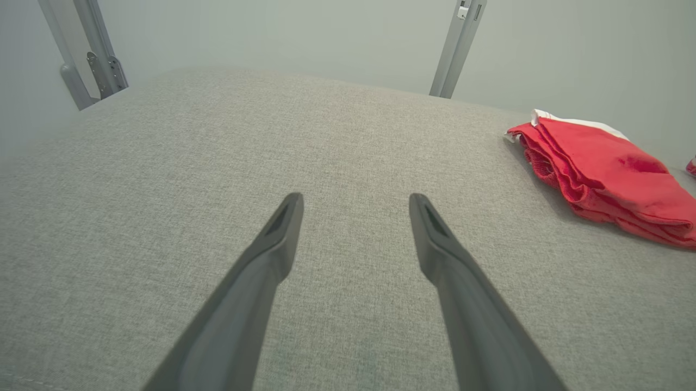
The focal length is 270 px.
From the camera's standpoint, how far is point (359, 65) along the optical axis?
2.418ft

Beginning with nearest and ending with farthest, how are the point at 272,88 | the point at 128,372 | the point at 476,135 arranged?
the point at 128,372, the point at 476,135, the point at 272,88

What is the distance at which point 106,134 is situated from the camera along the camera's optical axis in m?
0.262

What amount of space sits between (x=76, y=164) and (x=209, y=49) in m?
0.676

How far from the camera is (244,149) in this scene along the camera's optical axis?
0.261 metres

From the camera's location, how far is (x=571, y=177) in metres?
0.239

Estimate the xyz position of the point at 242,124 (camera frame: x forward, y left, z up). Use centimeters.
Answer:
(29.5, 12.2, 7.0)

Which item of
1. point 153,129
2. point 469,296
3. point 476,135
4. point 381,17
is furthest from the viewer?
point 381,17

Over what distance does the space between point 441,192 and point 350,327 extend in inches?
5.66

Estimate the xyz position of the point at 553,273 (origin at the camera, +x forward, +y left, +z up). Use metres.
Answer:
(0.197, -0.153, -0.066)

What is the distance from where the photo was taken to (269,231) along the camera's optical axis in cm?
8.3

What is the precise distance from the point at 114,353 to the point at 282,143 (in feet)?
0.668

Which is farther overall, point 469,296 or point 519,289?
point 519,289

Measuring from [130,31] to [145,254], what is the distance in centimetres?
91.2

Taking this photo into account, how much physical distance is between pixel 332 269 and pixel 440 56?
701mm

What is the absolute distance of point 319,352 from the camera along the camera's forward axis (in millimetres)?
149

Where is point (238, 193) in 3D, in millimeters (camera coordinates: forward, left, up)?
(218, 93, -6)

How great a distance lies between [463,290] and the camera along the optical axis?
6.7cm

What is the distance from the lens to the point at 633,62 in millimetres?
651

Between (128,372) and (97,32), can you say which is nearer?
(128,372)

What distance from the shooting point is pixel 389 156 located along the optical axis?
27.7cm

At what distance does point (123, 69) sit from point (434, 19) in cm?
96.1

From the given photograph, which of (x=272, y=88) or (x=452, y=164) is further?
(x=272, y=88)
